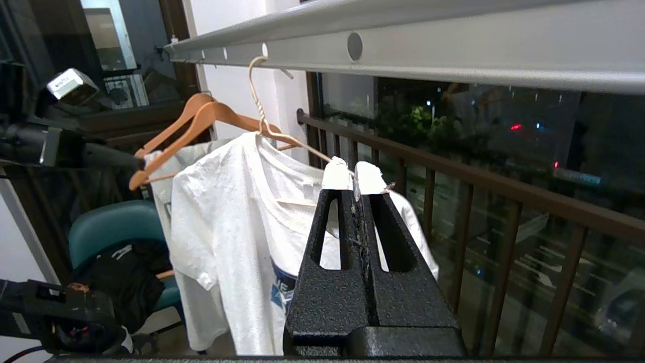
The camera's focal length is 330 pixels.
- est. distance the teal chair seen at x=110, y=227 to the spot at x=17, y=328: 32 in.
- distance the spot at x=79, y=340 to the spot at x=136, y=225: 32 in.
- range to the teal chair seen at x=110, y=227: 48 in.
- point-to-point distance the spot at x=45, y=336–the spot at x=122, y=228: 33 in.
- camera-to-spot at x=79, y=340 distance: 19 in.
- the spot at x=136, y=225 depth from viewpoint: 49 in.
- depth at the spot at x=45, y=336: 19 in.
